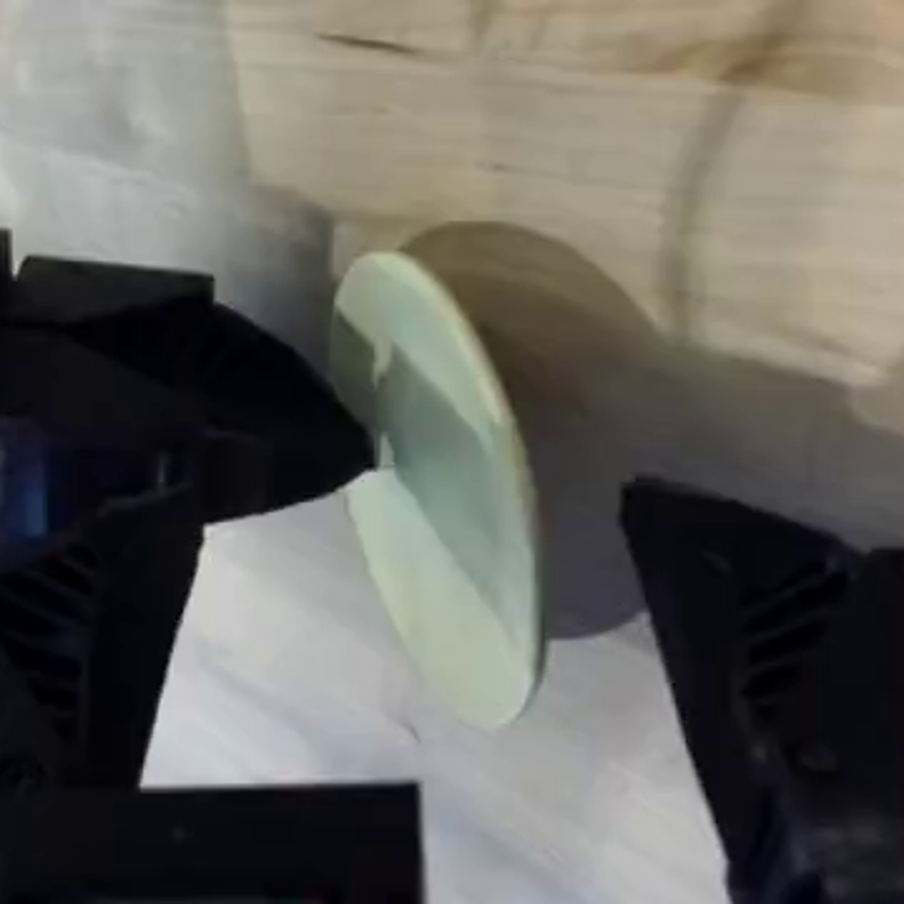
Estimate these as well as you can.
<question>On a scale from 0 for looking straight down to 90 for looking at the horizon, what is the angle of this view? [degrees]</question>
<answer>44</answer>
